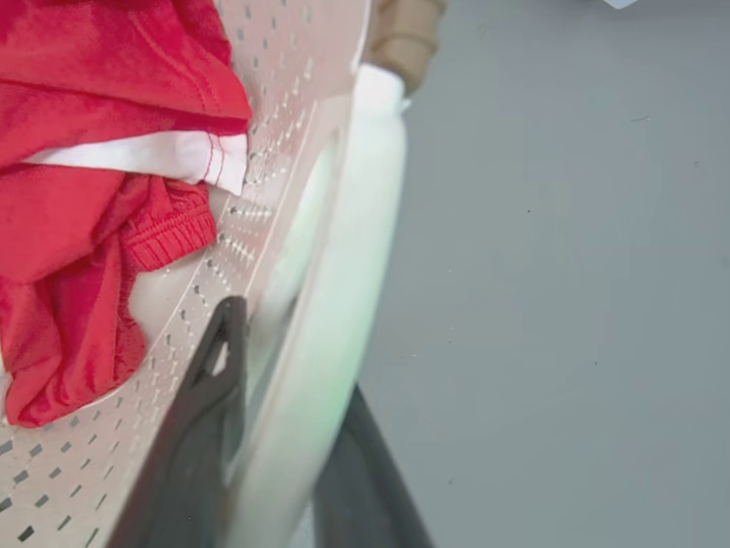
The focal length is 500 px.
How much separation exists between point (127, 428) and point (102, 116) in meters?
0.12

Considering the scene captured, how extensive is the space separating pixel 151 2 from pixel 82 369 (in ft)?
0.47

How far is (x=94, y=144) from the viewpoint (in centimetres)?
17.1

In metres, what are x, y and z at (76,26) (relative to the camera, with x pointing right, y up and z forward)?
(-0.103, 0.091, 0.166)

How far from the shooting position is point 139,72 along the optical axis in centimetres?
17.5

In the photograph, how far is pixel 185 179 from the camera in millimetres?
191

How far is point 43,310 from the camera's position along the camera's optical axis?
0.17m

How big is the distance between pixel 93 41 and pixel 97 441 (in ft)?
0.49

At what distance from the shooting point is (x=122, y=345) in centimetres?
18.9

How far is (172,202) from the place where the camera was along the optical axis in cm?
19.4

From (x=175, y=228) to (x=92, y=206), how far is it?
3.3 cm

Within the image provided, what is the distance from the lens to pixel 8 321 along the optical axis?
16.2 centimetres

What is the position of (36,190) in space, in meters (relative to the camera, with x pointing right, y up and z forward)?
(-0.119, 0.031, 0.164)

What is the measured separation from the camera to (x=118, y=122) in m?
0.17

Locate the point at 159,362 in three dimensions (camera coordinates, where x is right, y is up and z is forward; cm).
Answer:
(-8.5, -3.7, 19.6)

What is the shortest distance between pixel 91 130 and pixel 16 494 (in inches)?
5.29

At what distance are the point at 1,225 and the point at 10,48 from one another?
6.2 cm

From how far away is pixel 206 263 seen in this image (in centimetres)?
20.2
